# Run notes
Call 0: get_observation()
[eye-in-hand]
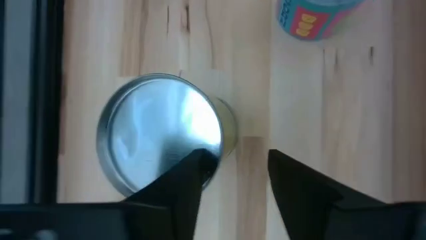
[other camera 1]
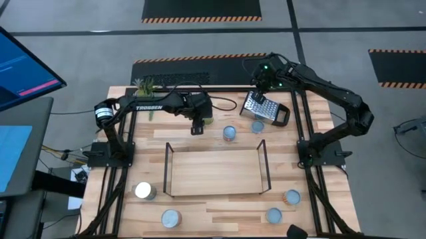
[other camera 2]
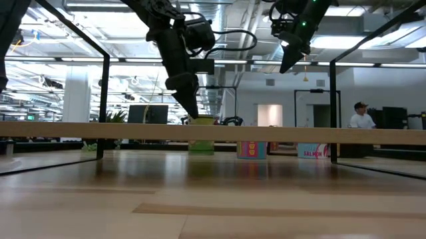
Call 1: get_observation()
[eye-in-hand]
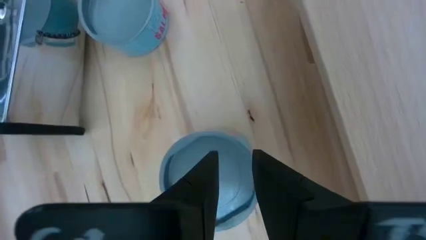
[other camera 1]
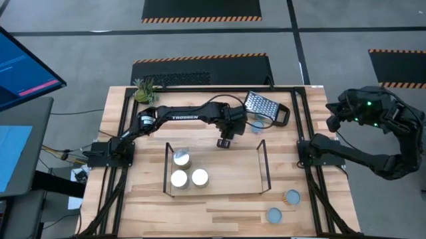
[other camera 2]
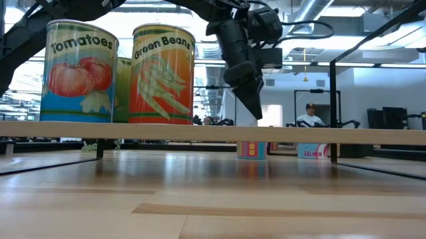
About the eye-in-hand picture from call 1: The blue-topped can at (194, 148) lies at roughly 5.7 inches from the camera.
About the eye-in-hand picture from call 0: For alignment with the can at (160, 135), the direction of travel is left.
